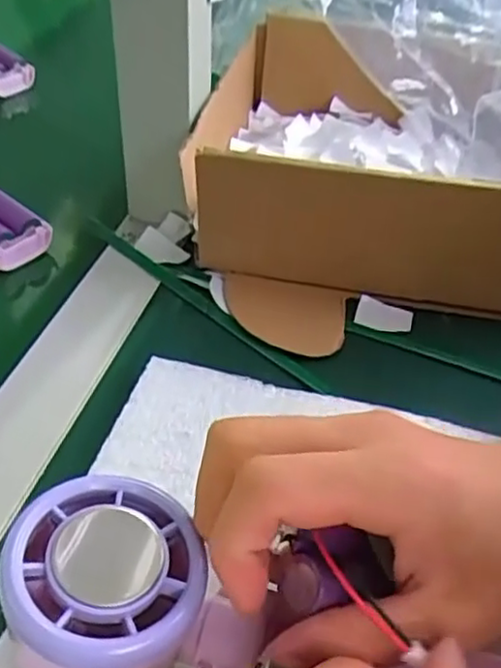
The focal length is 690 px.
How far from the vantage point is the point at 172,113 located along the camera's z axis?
38.0cm

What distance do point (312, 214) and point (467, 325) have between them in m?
0.105

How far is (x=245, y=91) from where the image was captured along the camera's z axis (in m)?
0.491

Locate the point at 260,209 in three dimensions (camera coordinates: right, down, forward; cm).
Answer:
(0.5, -6.2, 36.1)

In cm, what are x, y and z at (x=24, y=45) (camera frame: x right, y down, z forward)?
(-48.6, -61.2, 158.8)

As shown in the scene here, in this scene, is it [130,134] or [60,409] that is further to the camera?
[130,134]

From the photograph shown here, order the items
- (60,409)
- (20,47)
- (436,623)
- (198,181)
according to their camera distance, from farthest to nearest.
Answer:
(20,47) → (198,181) → (60,409) → (436,623)

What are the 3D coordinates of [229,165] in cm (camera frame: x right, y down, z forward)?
(-1.0, -8.0, 34.5)

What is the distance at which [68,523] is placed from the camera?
0.612ft

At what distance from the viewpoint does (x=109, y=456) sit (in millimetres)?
277

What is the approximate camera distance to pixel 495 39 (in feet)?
1.487

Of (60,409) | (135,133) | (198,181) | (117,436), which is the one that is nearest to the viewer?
(117,436)

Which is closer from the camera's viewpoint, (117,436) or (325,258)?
(117,436)

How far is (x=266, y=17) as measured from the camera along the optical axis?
0.500 metres

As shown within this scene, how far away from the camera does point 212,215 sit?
0.370 m

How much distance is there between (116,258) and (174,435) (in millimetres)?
147

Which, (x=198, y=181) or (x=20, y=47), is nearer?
(x=198, y=181)

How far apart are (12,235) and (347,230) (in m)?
0.183

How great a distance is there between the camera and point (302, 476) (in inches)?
6.66

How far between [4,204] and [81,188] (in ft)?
4.446

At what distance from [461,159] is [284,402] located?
20.8cm

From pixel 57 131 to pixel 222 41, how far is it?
1.196 m

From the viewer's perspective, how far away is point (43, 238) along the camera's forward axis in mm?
405
